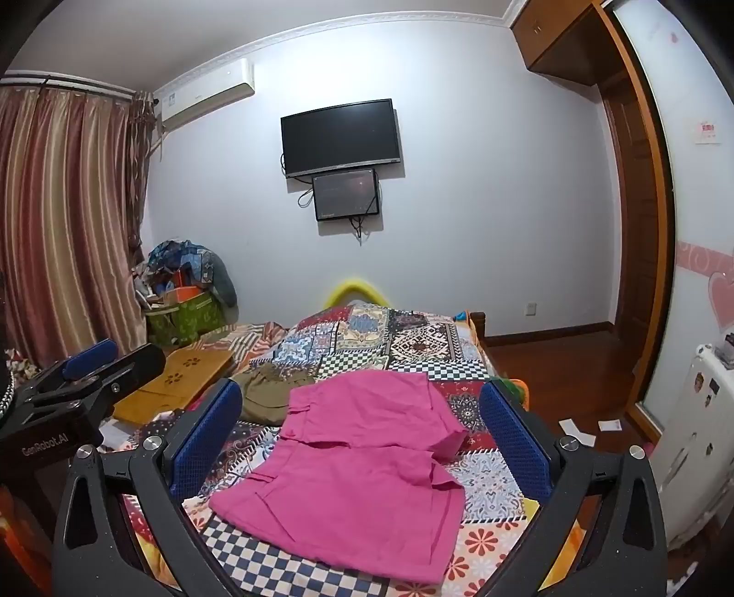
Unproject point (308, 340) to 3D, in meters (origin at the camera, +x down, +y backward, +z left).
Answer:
(0.124, -0.981, 0.176)

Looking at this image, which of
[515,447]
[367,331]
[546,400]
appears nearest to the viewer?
[515,447]

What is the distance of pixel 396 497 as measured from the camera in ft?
1.051

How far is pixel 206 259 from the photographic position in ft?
5.706

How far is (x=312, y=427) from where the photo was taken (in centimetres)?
49.9

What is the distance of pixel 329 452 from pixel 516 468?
411 millimetres

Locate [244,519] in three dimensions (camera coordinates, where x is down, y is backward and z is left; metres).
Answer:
(0.265, -0.255, 0.142)

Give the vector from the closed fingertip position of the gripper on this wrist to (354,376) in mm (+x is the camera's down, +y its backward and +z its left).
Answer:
(122, -485, 12)

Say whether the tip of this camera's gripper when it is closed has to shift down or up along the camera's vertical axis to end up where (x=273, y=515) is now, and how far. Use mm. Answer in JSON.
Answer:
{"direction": "down", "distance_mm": 222}

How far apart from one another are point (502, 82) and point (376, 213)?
1369 mm

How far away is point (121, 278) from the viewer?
148.1 centimetres

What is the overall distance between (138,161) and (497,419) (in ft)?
8.901

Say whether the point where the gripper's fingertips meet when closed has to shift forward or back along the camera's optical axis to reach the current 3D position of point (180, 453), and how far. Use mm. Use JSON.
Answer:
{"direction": "back", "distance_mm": 64}

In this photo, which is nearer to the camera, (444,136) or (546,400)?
(546,400)

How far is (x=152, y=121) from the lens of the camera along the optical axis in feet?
5.168

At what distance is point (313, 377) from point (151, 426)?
1.586 feet

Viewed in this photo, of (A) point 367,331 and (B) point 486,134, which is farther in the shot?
(B) point 486,134

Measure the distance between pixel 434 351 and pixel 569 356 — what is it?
1458 millimetres

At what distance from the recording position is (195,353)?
3.566ft

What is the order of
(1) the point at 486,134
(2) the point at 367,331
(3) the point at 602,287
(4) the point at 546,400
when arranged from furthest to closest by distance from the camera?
(3) the point at 602,287 → (1) the point at 486,134 → (4) the point at 546,400 → (2) the point at 367,331

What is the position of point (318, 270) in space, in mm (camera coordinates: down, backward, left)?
(-230, -1877, 271)

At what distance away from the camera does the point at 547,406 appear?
1162mm

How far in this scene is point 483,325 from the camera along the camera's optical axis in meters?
1.183

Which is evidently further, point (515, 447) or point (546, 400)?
point (546, 400)

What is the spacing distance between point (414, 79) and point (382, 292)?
4.903ft

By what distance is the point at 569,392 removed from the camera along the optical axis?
120.2 cm

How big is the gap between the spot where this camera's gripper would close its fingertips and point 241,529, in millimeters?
307
